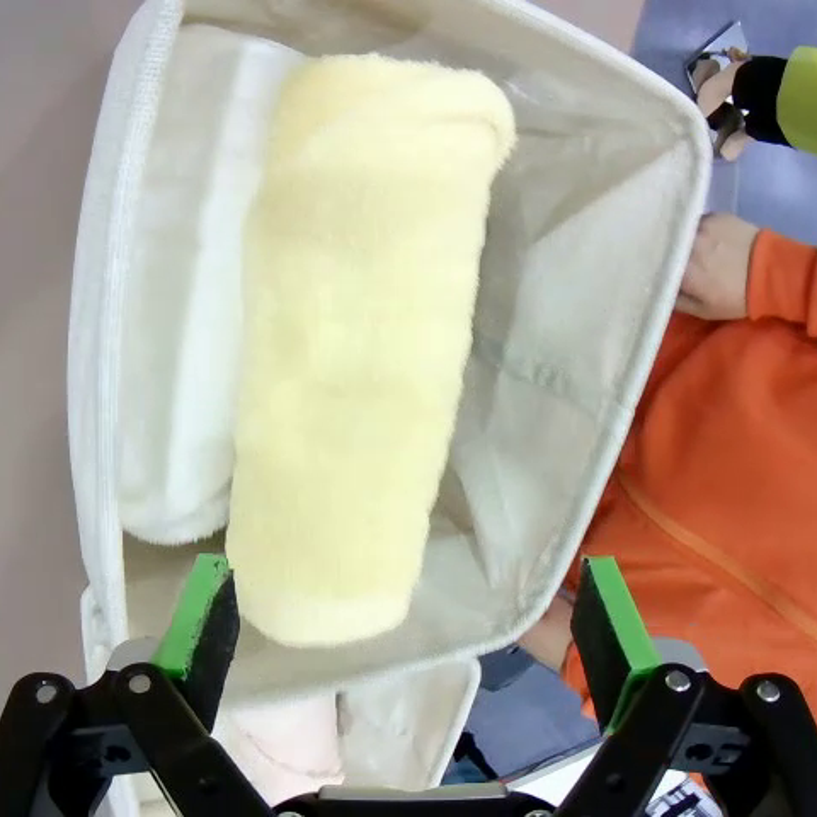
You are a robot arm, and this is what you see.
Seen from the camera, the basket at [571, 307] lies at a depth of 286 millimetres.
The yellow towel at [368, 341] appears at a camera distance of 183 millimetres.
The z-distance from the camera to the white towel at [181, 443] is 215 millimetres.
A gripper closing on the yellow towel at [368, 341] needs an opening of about 73 millimetres.
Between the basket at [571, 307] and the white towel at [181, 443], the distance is 185 millimetres.
